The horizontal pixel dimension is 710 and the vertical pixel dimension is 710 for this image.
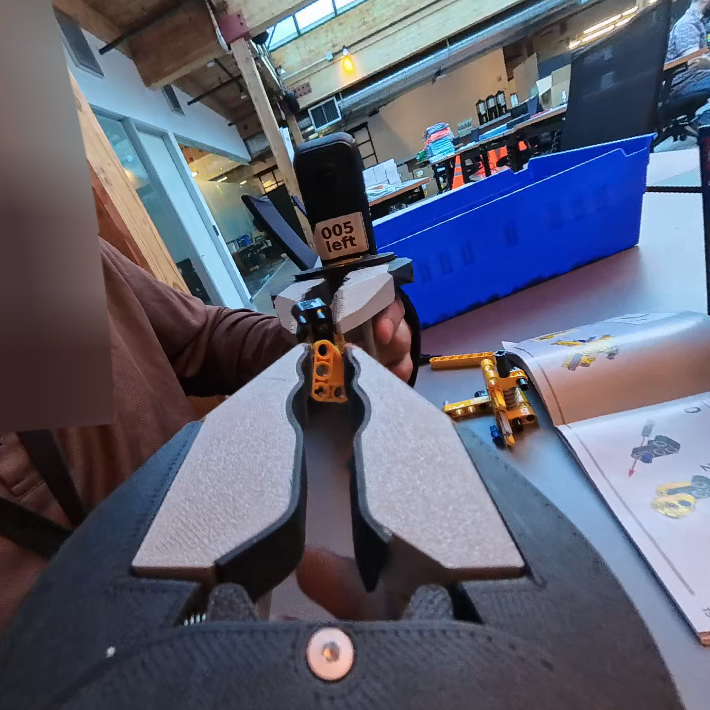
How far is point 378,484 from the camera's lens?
78mm

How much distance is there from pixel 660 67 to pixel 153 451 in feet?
5.237

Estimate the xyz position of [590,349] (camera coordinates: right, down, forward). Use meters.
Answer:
(0.144, -0.001, 0.255)

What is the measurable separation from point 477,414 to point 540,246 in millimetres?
239

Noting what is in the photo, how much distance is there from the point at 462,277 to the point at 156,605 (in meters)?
0.419

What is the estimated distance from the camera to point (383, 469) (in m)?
0.081

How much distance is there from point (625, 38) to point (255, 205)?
124.0 centimetres

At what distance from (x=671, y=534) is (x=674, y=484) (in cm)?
2.8

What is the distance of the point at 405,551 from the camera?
0.214 feet

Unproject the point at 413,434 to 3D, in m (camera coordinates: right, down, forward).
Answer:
(0.013, 0.019, 0.092)

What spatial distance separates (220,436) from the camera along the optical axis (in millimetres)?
88

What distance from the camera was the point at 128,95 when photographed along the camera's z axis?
395.7 centimetres

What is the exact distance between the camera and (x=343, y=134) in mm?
275

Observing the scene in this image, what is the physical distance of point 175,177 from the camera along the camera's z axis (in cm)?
453.4

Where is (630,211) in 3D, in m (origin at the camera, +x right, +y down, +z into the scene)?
(0.276, -0.141, 0.432)

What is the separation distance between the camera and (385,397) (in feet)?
0.344

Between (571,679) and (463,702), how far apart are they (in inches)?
0.56

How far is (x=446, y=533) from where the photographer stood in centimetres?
6.9
